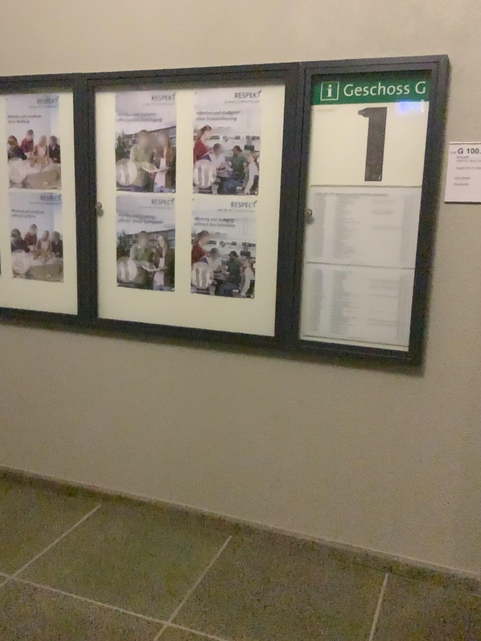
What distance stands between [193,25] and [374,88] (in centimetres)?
79

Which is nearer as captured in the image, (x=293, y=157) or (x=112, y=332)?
(x=293, y=157)

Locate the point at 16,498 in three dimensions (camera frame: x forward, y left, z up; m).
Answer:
(3.10, 1.08, -0.86)

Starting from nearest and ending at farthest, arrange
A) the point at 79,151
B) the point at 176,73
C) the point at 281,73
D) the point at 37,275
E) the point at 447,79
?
the point at 447,79 < the point at 281,73 < the point at 176,73 < the point at 79,151 < the point at 37,275

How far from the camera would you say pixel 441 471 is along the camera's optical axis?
2568mm

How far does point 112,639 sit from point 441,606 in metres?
1.20

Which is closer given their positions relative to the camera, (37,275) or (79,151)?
(79,151)

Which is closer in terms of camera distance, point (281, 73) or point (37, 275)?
point (281, 73)

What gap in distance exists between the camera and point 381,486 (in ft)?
8.74

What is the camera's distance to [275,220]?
2.62m

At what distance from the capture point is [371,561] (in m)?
2.69

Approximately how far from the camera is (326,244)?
2.57m

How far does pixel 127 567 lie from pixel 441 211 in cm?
184

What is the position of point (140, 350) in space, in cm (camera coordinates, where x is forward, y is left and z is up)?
(295, 46, -14)

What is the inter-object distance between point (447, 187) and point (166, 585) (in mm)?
1830

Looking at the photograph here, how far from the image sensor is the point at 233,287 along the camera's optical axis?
2.74m

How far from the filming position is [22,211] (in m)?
3.05

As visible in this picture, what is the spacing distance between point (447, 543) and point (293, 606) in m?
0.68

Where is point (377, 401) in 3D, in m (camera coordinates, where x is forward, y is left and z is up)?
(2.61, -0.55, -0.33)

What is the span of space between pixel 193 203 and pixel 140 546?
1.48 metres

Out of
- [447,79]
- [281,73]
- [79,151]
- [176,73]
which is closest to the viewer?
[447,79]

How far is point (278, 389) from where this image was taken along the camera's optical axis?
108 inches

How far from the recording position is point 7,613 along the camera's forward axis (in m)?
2.30
